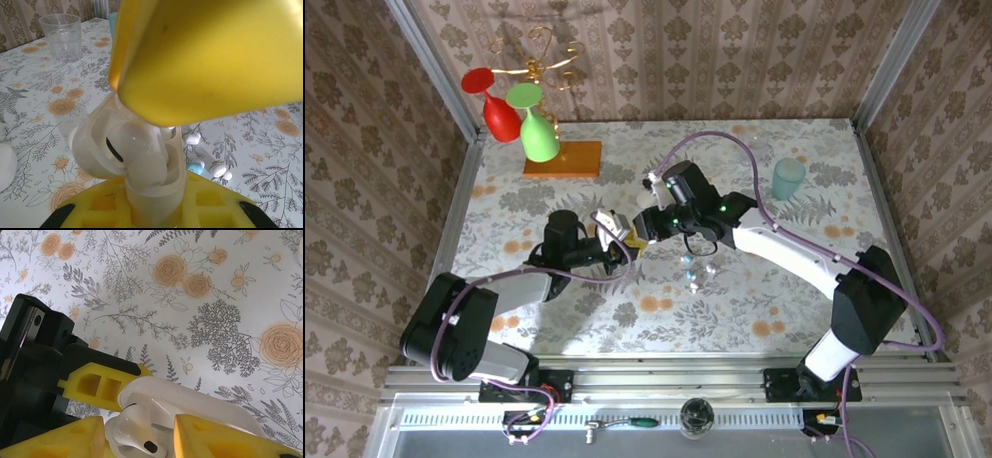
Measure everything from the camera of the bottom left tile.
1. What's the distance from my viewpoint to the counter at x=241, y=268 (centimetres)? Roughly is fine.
28 centimeters.
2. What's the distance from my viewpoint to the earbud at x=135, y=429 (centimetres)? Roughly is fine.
11 centimeters.
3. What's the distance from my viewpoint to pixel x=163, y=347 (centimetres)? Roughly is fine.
29 centimeters.
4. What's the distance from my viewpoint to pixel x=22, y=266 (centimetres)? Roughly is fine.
42 centimeters.
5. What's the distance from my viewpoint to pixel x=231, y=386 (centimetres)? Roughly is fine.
26 centimeters.
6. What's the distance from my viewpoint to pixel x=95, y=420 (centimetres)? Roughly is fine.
9 centimeters.
